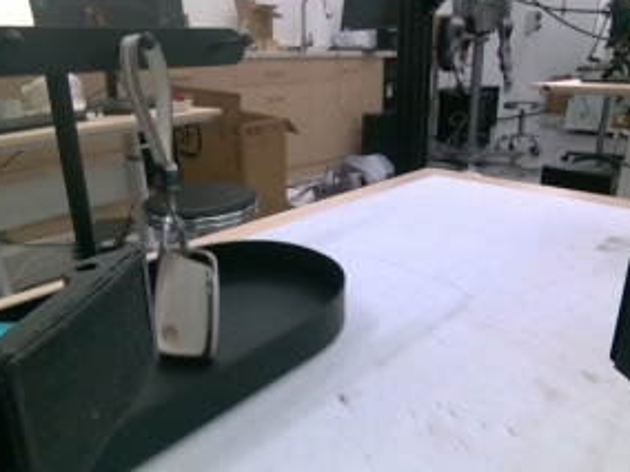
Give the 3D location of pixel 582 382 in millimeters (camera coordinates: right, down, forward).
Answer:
(155, 85, 269)

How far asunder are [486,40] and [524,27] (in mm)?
665

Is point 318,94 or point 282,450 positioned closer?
point 282,450

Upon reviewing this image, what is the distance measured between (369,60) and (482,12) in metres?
0.84

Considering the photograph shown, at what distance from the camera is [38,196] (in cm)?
169.7

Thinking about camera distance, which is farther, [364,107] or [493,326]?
[364,107]

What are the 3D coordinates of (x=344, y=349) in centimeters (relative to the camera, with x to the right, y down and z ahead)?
(2.0, 7.3, 30.9)

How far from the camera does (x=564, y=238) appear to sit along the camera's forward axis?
47.9 cm

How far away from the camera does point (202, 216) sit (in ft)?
4.04

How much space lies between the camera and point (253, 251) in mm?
410

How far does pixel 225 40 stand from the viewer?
1.084 feet

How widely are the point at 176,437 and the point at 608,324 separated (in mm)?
290

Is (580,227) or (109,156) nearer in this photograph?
(580,227)

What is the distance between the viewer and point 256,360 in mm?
259

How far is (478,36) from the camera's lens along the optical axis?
3.37m

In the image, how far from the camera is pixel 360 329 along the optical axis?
33.1cm

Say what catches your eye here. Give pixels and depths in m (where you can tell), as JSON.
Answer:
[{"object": "white mat", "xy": [484, 298], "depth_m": 0.367}, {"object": "black bar", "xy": [32, 47], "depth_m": 0.254}, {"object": "strap", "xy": [147, 98]}]

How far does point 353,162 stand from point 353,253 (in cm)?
215.5
